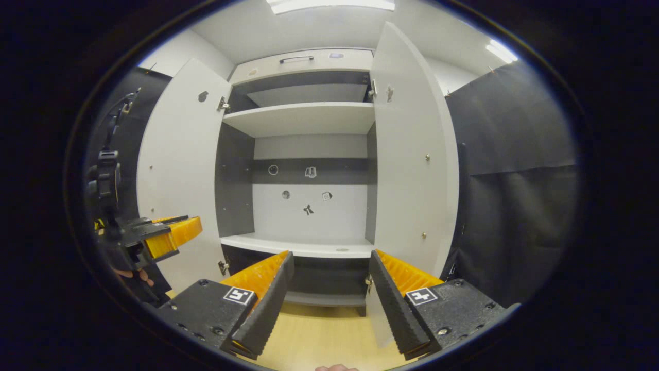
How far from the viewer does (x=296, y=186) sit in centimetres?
71.4

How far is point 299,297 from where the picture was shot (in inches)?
20.14

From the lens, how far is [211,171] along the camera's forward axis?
39.7 centimetres

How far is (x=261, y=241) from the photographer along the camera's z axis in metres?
0.50

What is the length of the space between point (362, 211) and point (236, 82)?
2.531 feet

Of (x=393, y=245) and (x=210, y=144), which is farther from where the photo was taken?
(x=210, y=144)

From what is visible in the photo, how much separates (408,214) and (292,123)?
1.623ft

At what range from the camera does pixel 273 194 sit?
720mm

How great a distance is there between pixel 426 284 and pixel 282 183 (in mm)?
701

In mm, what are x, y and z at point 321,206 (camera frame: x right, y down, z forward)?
(-39, 83, 716)

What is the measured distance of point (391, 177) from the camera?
29.5 cm

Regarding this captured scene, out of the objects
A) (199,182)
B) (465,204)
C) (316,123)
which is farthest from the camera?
(465,204)

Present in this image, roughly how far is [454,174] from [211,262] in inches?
23.73

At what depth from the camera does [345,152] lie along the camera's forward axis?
26.72 inches

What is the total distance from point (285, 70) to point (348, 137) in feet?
1.32

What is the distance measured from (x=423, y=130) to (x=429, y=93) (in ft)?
0.17

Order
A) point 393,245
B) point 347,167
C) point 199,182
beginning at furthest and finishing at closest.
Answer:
point 347,167, point 199,182, point 393,245

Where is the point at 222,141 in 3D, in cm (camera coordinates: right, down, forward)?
(-36.1, -18.0, 44.2)

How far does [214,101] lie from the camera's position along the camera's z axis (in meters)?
0.34

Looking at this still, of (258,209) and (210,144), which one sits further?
(258,209)

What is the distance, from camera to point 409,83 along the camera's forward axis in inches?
6.48

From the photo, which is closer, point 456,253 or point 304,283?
point 304,283

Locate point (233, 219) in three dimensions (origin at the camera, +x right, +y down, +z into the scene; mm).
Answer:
(-371, 131, 543)
